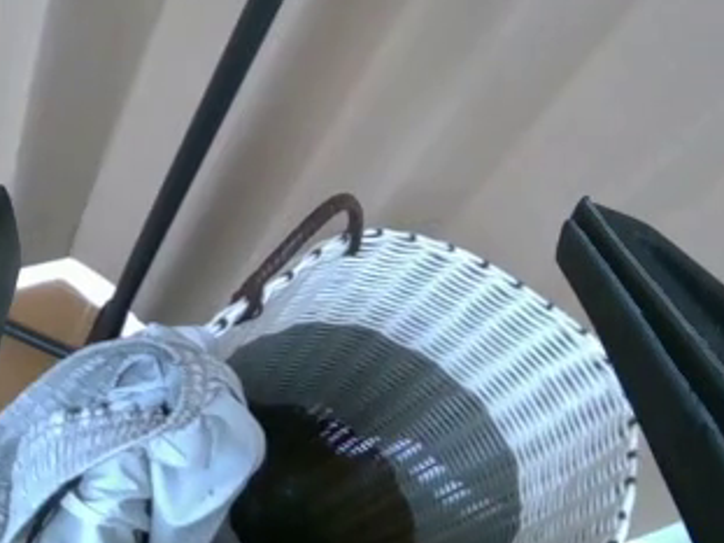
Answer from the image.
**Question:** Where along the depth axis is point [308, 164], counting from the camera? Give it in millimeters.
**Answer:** 857 millimeters

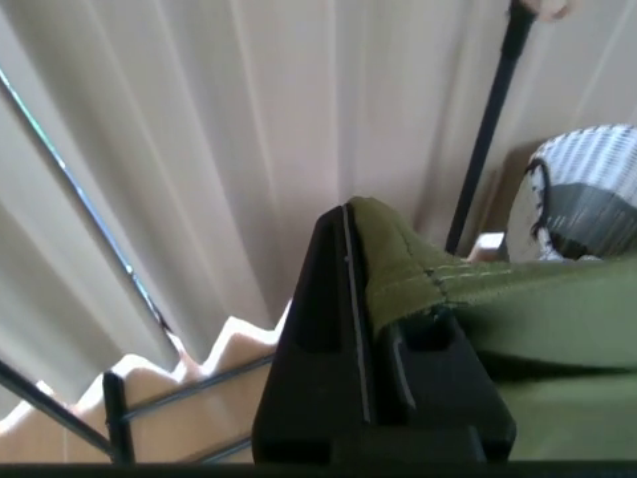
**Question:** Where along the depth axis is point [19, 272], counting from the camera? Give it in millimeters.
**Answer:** 754 millimeters

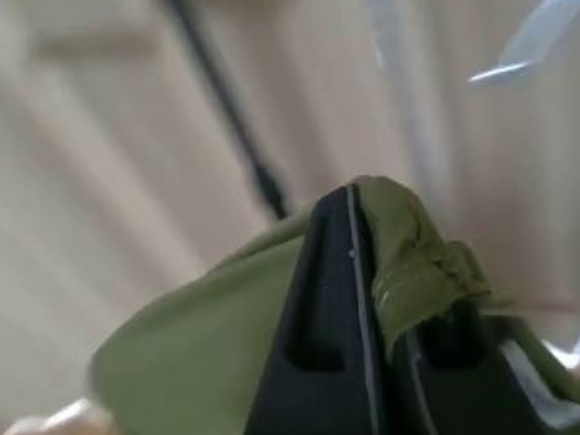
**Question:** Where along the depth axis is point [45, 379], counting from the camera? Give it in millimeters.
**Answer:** 1316 millimeters

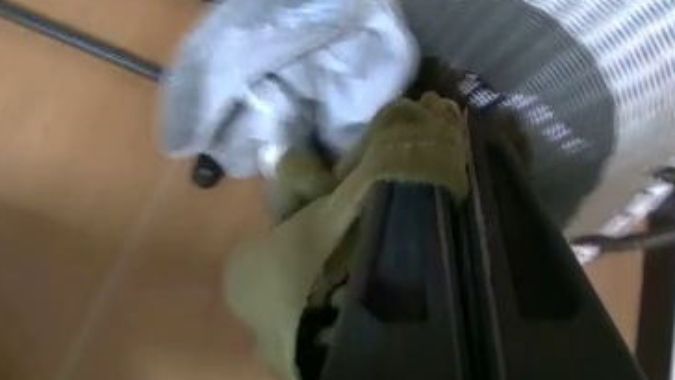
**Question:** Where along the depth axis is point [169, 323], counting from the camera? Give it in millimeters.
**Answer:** 786 millimeters

